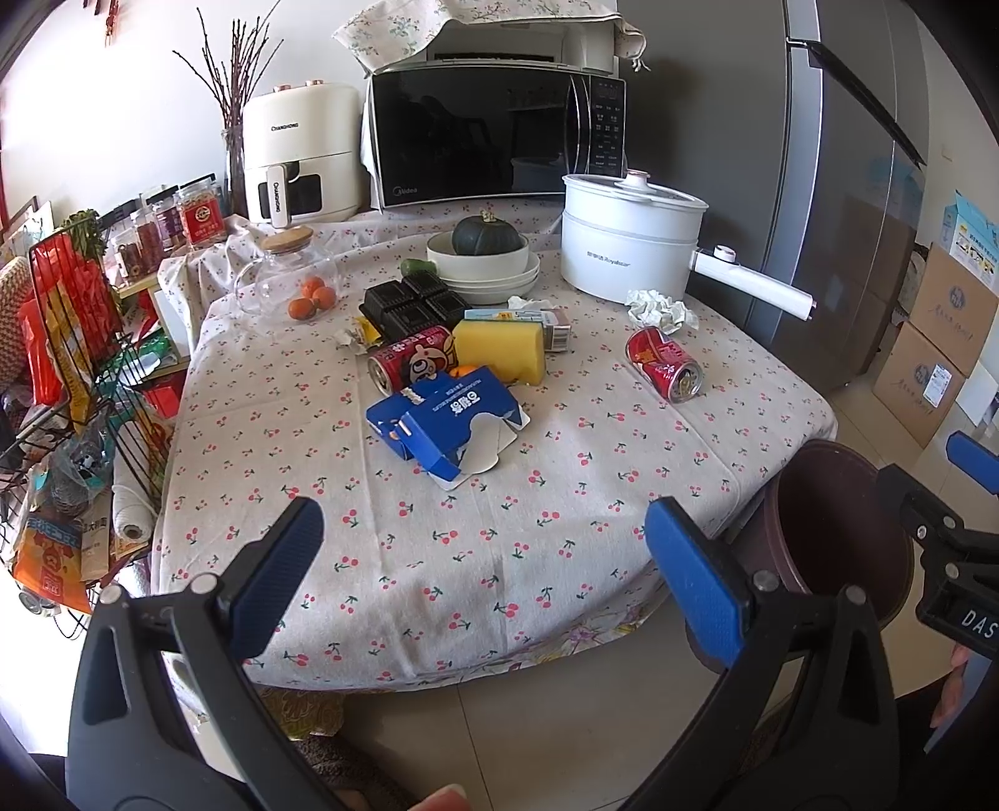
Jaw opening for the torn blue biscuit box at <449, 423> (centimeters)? 11.0 centimeters
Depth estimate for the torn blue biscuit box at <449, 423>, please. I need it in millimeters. 308 millimeters
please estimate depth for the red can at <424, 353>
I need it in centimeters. 37.8 centimeters
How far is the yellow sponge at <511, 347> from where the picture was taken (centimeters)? 37.0 centimeters
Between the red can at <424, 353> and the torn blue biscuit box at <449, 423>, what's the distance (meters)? 0.100 meters
